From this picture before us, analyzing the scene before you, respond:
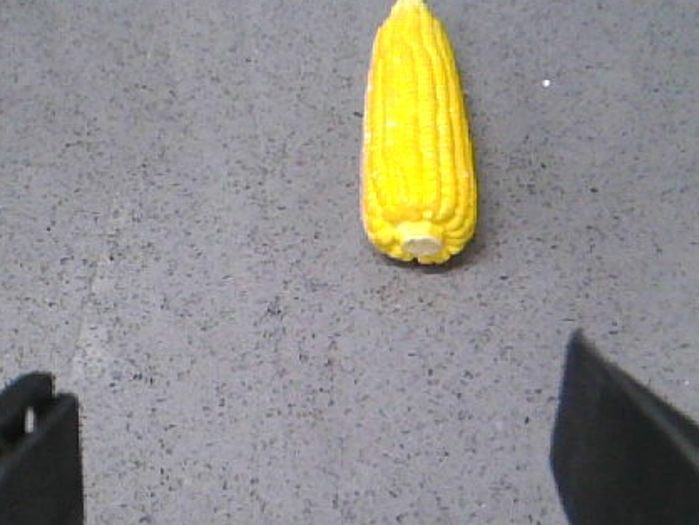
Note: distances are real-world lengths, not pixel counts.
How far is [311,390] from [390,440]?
37 mm

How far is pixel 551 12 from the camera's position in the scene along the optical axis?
49.9 centimetres

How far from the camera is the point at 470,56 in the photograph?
0.47 meters

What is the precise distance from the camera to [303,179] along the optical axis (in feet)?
1.35

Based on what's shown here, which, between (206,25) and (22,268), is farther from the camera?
(206,25)

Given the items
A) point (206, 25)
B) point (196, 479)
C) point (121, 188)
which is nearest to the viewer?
point (196, 479)

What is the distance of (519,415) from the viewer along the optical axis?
33.7 cm

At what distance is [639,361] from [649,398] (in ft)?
0.87

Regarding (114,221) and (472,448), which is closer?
(472,448)

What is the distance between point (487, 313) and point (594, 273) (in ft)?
0.18

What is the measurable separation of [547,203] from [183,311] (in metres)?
0.18

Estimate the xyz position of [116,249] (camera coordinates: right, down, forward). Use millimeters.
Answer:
(-110, -6, 383)

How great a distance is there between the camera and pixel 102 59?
1.539 feet

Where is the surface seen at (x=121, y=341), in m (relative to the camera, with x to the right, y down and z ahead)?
(-0.098, 0.034, 0.353)

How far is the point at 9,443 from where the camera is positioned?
9.3cm

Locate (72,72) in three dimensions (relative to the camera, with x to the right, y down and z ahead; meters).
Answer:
(-0.160, -0.109, 0.462)

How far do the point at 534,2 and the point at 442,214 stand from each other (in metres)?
0.22

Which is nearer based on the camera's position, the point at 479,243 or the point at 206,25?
the point at 479,243

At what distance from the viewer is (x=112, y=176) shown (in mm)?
412

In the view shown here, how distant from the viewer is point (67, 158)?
1.376ft

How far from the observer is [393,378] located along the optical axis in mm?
345

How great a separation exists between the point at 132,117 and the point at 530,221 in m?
0.22

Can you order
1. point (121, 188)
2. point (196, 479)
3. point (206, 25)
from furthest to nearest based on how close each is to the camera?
point (206, 25)
point (121, 188)
point (196, 479)
